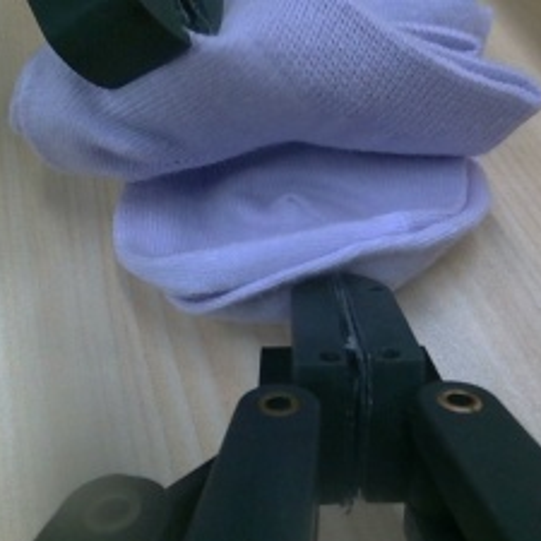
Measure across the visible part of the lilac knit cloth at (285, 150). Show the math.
True size ~ 8.1 cm
Edge pixels: (123, 193), (535, 86)
Size in the image = sqrt((535 - 123)**2 + (193 - 86)**2) = 426 px
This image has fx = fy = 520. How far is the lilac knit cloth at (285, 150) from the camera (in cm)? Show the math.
Depth = focal length * true size / size in the image = 520 * 8.1 / 426 = 9.9 cm
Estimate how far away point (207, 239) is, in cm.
11.3
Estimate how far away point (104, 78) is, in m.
0.077
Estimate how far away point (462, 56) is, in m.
0.087
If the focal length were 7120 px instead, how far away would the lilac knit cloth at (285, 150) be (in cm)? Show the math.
Depth = focal length * true size / size in the image = 7120 * 8.1 / 426 = 135.4 cm
